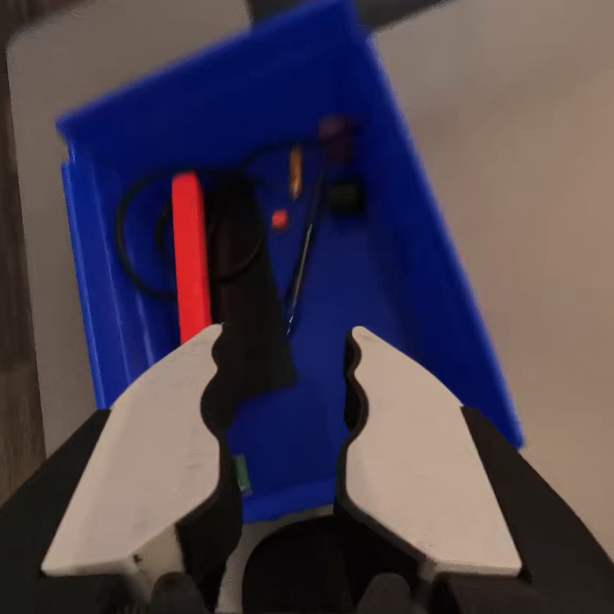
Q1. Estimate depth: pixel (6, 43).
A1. About 164.1 centimeters.

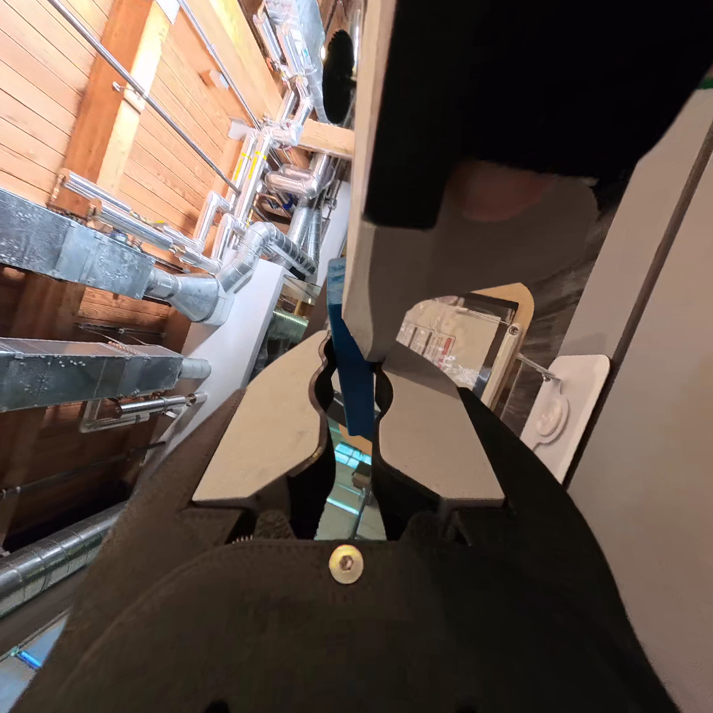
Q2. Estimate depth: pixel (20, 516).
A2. About 239.4 centimeters.

